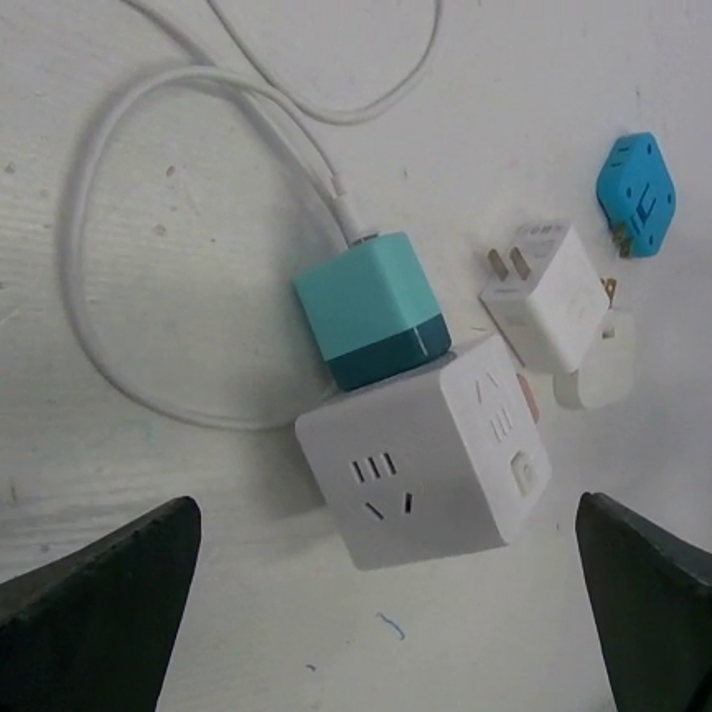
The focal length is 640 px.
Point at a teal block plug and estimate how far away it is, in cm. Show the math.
Position in the image: (376, 309)
Edge pixels: (314, 336), (429, 286)
Apparent size = √((429 − 314)² + (336 − 286)²) = 125 px
Physical size ≈ 4.3 cm
Depth = focal length × physical size ÷ apparent size = 640 × 4.3 ÷ 125 = 22.0 cm
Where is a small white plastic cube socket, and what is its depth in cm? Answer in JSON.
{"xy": [422, 462], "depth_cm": 19.7}
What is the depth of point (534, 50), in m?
0.32
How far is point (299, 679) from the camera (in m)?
0.26
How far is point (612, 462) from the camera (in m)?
0.42
